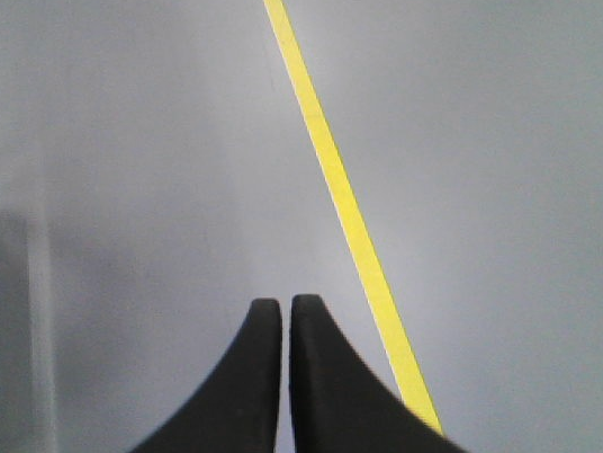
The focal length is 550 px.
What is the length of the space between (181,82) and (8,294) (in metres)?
0.643

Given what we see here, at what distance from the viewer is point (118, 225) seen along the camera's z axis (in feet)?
3.844

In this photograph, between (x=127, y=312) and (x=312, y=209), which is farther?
(x=312, y=209)

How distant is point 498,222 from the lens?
52.28 inches

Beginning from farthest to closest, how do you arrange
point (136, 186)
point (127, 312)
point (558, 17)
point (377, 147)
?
point (558, 17)
point (377, 147)
point (136, 186)
point (127, 312)

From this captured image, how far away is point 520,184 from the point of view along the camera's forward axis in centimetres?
139.5

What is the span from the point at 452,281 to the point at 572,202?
1.347 feet

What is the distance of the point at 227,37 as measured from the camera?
148.9cm

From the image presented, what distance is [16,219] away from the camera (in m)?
1.147

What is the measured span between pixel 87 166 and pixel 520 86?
3.857ft

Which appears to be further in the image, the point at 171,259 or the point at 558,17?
the point at 558,17

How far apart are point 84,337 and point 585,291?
1.063 m

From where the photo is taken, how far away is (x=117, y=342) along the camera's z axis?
106.3 cm

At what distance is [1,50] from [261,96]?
2.147 ft

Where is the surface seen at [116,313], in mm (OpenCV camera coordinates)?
(-361, 169, 1086)

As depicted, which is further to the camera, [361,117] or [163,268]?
[361,117]

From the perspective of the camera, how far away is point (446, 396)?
1.107 metres

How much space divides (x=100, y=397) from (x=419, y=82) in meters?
1.099

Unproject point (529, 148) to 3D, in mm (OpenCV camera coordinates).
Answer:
(590, -204, 1459)

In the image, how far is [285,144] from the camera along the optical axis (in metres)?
1.342

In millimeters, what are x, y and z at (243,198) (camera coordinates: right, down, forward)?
(-132, -62, 1251)

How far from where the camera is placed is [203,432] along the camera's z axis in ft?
0.231

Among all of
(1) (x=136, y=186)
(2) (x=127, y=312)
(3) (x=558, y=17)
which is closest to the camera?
(2) (x=127, y=312)
